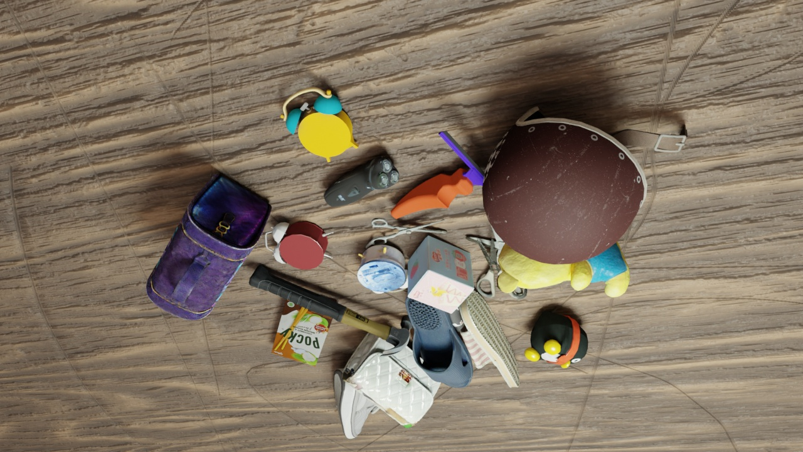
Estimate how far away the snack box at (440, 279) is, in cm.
103.7
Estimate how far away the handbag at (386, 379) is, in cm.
119.0
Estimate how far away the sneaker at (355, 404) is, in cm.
130.5
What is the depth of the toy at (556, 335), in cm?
110.4
